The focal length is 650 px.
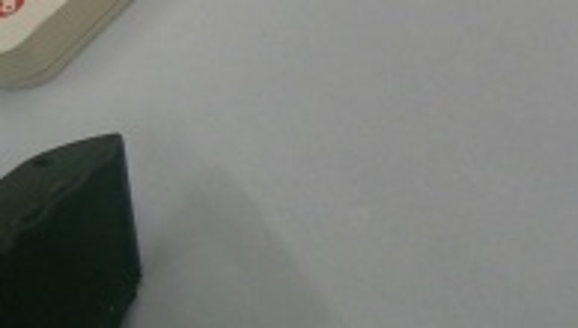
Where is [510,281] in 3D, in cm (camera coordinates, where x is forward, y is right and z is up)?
(9.3, 3.3, -1.7)

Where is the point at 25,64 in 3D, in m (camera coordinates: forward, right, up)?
(0.113, -0.043, 0.017)

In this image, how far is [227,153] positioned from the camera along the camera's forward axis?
10.8 cm

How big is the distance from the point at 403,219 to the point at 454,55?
0.03 m

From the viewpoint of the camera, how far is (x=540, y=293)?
92 mm

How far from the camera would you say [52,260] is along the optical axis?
7.2 cm

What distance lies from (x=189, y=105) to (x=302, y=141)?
2.1 cm

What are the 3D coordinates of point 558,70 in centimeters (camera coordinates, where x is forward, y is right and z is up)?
(10.6, 4.6, 1.6)

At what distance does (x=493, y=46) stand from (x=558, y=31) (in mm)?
12

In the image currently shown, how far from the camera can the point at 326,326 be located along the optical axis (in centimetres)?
9.5

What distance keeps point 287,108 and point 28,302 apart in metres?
0.05

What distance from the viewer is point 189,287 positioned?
0.318ft

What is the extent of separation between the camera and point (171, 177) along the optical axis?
0.329 ft

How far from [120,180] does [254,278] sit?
0.03 m

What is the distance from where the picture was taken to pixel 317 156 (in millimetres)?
105

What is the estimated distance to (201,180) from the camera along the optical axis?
102mm

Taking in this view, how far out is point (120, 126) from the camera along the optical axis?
113 millimetres

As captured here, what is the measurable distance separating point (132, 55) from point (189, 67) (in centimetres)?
1.0
